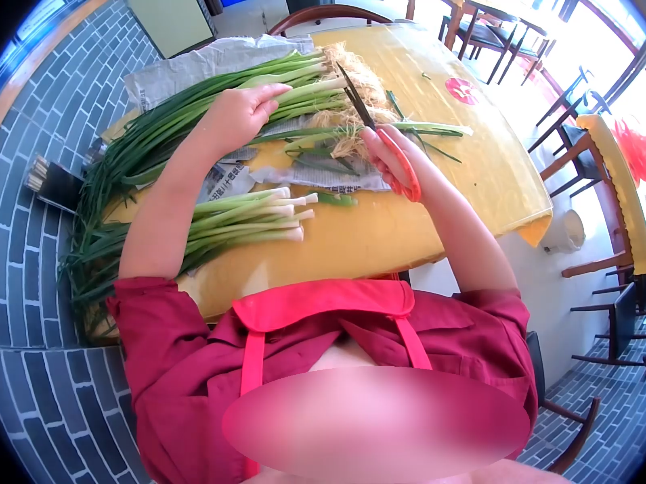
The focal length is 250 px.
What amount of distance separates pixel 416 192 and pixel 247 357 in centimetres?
24.9

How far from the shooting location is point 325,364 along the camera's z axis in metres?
0.207

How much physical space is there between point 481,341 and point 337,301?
17.0 cm

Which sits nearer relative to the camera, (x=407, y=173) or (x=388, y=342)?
(x=388, y=342)

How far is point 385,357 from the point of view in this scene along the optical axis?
0.677ft

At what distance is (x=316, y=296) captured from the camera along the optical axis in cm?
26.6

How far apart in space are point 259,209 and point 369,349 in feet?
0.827

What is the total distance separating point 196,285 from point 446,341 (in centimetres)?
39.8

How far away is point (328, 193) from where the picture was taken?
15.69 inches

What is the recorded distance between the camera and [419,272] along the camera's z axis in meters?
0.952

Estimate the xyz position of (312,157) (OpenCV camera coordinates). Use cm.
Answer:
(-1.8, -15.0, 42.2)

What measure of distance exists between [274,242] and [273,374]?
231mm

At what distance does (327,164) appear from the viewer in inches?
16.39

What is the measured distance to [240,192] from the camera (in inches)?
16.46

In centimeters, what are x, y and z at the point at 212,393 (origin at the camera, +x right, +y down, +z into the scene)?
(-9.0, 12.1, 15.8)

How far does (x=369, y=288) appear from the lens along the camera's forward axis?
0.310 metres

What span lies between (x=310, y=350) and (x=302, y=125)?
1.312ft

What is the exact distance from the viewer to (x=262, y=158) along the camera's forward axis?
0.432m

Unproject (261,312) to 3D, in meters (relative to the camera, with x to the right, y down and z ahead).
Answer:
(-0.068, 0.078, 0.260)
